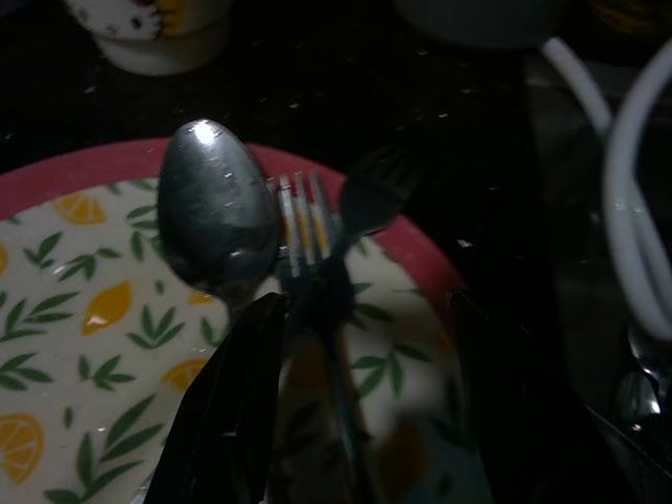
The vector from the fork located at (381, 183) to the spoon located at (217, 210) has a length of 62mm.
From the image, the width of the spoon located at (217, 210) is estimated at 48mm.
Of the spoon located at (217, 210) and the fork located at (381, 183), the camera is closer to the spoon.
